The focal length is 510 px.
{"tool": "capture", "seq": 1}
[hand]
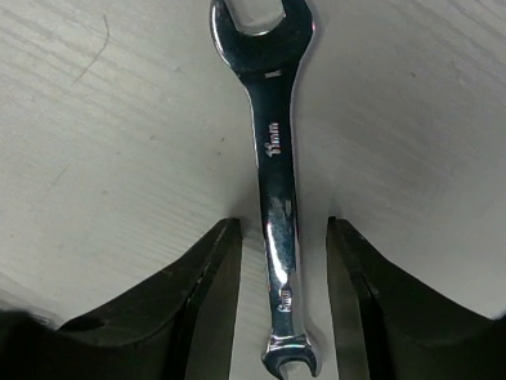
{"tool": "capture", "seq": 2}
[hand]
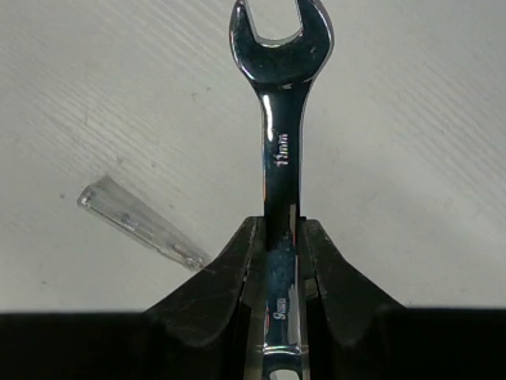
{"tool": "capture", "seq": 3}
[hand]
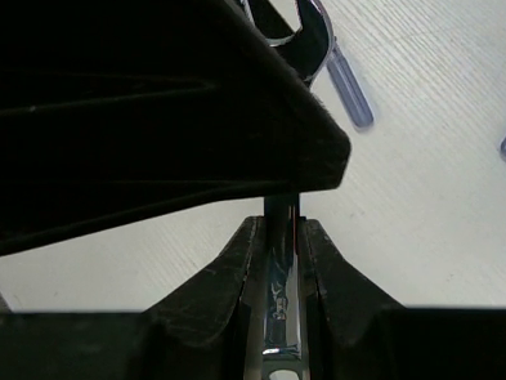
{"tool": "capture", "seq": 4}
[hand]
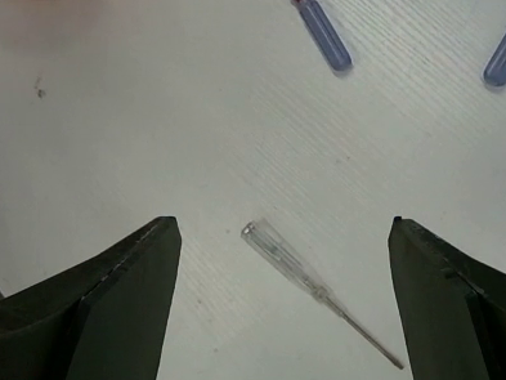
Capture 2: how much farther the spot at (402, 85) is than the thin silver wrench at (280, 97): 0.112 meters.
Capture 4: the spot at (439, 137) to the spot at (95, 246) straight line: 0.262 meters.
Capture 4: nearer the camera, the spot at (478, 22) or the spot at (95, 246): The spot at (478, 22).
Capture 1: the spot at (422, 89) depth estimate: 0.123 meters.
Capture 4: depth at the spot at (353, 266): 0.335 meters.
